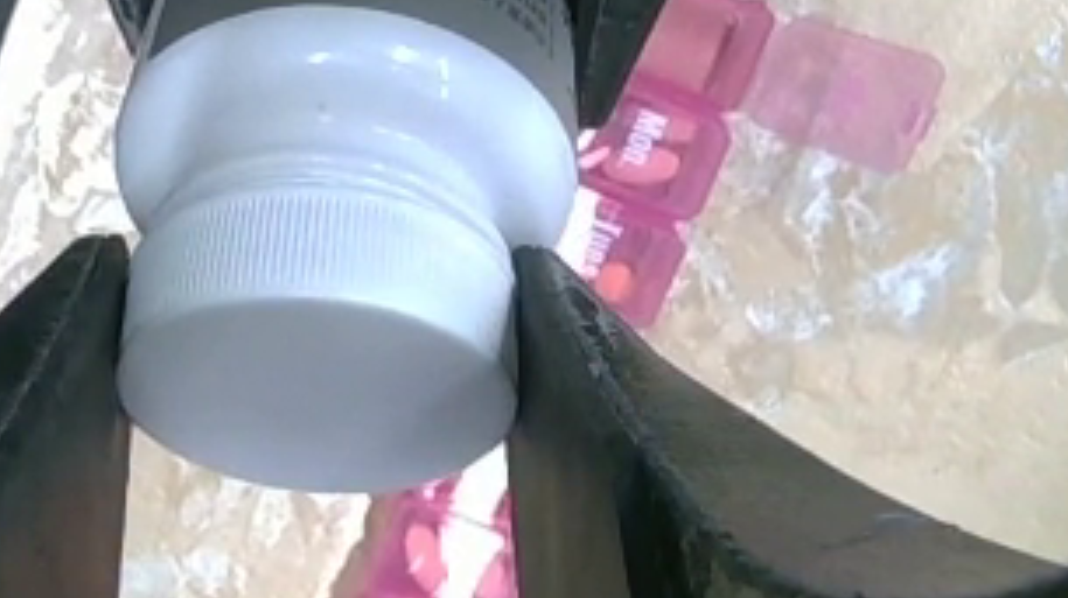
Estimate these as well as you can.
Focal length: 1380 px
**How far into the scene is the white bottle, counting from the camera? In mm, please.**
130 millimeters

**How wide does the hand have to open to take the lid at pixel x=313, y=330? In mm, please.**
36 millimeters

